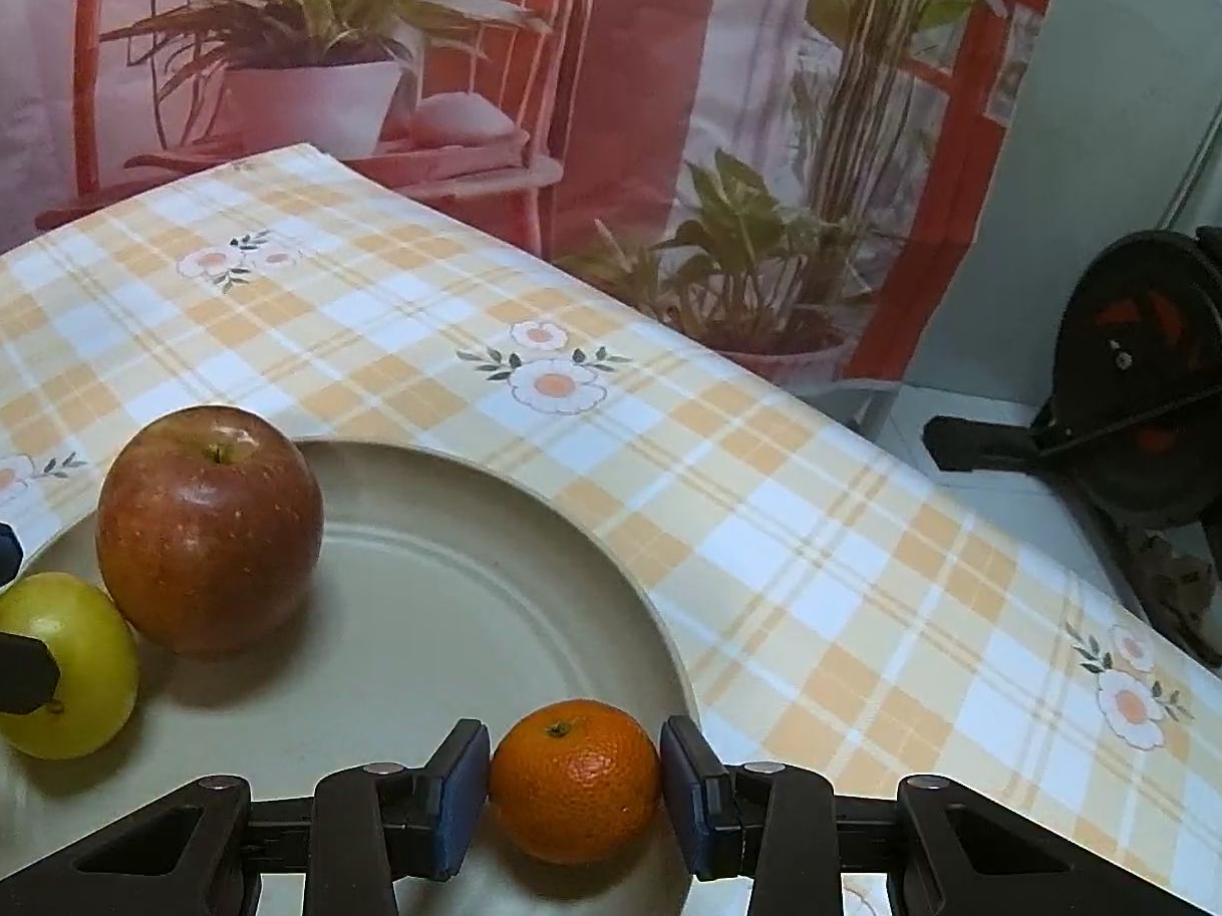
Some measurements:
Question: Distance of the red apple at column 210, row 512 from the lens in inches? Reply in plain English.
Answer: Approximately 6.3 inches.

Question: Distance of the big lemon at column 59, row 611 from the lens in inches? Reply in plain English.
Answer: Approximately 5.8 inches.

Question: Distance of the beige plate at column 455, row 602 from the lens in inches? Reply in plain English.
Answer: Approximately 8.4 inches.

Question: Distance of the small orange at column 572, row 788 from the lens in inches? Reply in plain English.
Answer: Approximately 5.3 inches.

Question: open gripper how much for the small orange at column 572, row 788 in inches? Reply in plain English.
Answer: 1.3 inches or so.

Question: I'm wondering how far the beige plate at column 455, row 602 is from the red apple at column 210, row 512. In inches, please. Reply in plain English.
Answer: Estimated: 3.0 inches.

